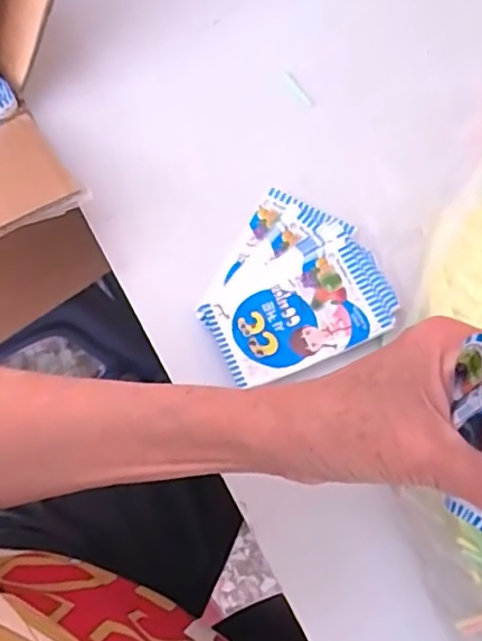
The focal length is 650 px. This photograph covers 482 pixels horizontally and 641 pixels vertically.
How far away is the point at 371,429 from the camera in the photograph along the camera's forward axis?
0.821ft

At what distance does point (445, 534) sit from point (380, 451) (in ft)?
0.40

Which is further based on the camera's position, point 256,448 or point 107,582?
point 107,582

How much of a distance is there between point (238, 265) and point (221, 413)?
0.607ft

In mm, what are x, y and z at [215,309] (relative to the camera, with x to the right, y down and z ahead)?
(-17, -7, 423)

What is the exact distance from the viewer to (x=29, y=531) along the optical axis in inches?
20.97

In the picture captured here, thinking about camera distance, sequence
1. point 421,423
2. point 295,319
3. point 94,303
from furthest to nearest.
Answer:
point 94,303 > point 295,319 > point 421,423

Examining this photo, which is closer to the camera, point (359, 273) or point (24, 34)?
point (359, 273)

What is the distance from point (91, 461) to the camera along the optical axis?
0.30m

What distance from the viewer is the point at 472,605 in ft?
1.10

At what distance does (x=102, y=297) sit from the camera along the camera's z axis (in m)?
0.97

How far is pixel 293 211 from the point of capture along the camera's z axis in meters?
0.45

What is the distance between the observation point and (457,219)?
40.0cm

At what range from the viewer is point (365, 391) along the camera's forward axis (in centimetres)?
25.7

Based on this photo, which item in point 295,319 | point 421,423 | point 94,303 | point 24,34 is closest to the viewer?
point 421,423

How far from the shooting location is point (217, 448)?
280mm

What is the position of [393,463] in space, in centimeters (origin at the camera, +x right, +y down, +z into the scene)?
(6.0, 5.6, 24.8)

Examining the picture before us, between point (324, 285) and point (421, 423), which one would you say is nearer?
point (421, 423)

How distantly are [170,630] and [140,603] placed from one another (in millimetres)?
29

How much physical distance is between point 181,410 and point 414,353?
10.1 centimetres

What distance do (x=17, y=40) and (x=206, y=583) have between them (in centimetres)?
46.3

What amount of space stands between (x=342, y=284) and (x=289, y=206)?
70mm

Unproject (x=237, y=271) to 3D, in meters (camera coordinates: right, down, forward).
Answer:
(-0.002, -0.033, 0.439)
